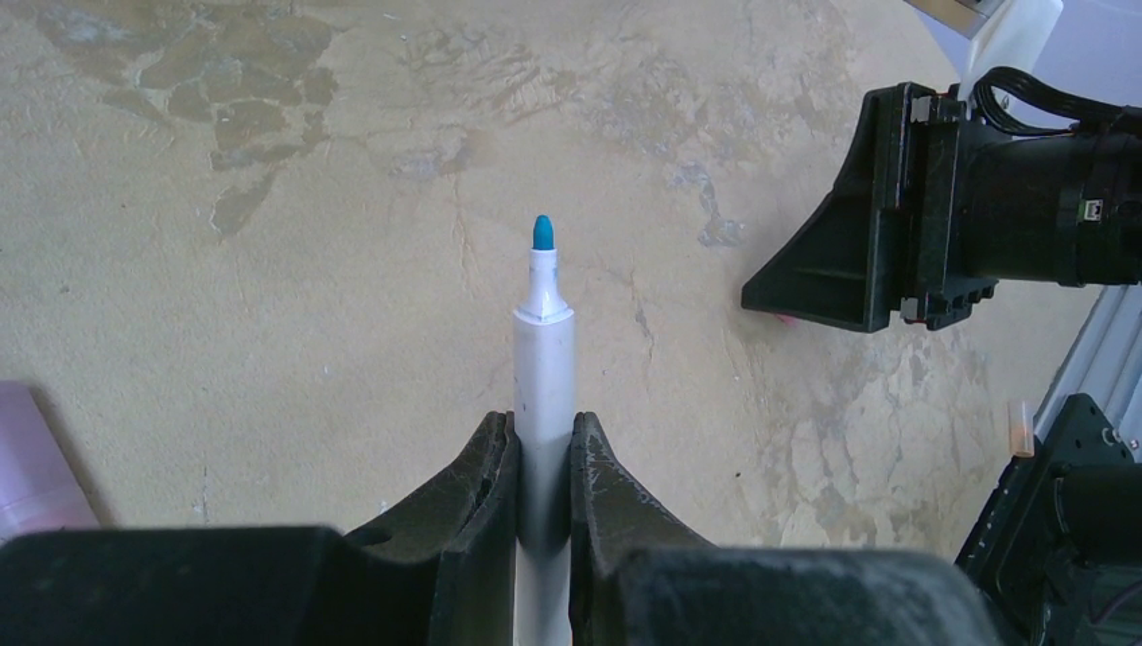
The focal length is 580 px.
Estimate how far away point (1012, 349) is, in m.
0.43
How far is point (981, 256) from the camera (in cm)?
23.3
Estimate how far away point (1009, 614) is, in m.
0.34
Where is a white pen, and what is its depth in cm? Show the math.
Location: (544, 316)
Opposite edges: (514, 431), (571, 430)
Apparent size = √((571 - 514)² + (431 - 430)²) = 57 px
Physical size ≈ 1.2 cm
Distance from the camera = focal length × physical size / apparent size = 580 × 1.2 / 57 = 12.2 cm
